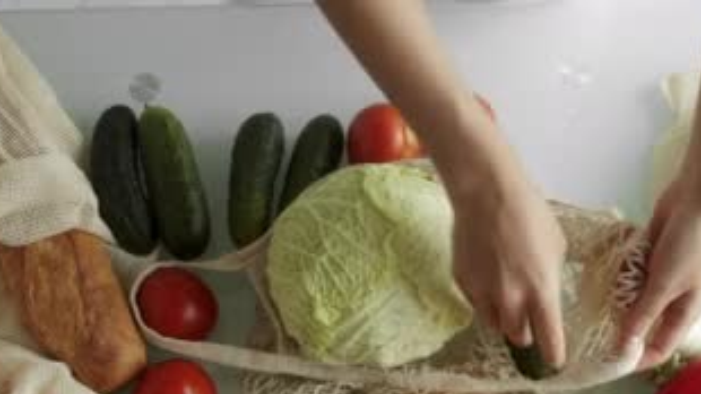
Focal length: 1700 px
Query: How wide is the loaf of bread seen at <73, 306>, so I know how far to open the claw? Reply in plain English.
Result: The physical width of the loaf of bread seen at <73, 306> comes out to 0.08 metres.
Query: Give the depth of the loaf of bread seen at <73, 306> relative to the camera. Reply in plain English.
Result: Judging by eye, the loaf of bread seen at <73, 306> is 1.28 metres from the camera.
